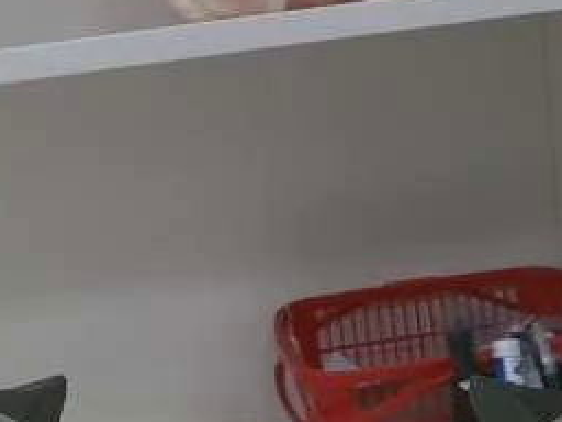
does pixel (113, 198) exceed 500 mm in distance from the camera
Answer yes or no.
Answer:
yes
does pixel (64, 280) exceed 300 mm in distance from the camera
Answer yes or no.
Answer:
yes
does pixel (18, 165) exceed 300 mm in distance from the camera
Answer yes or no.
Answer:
yes
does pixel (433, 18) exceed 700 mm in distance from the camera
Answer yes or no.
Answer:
no
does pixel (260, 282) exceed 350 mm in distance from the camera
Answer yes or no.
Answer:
yes
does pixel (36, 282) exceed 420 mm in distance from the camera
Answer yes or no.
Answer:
yes
